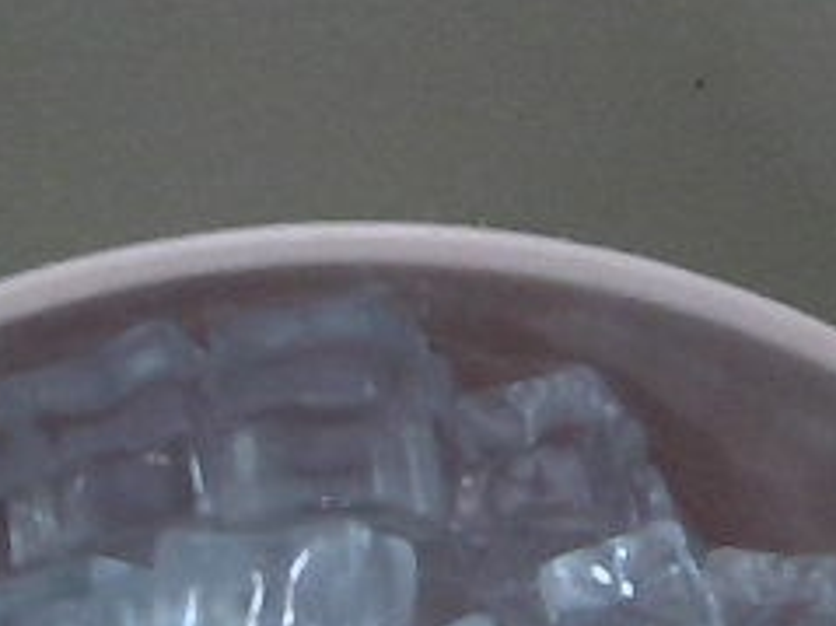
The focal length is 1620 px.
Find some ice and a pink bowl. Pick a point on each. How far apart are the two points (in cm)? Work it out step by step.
Ice: at (327, 389), depth ≈ 17.8 cm
Pink bowl: at (802, 442), depth ≈ 16.9 cm
Difference in the image plane ≈ 4.9 cm
Depth difference = 17.8 - 16.9 = 0.9 cm
Total distance = √(difference in the image plane² + depth difference²) = √(4.9² + 0.9²) = 5.0 cm
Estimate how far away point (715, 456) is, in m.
0.19
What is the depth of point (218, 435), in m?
0.18
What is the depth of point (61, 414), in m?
0.18
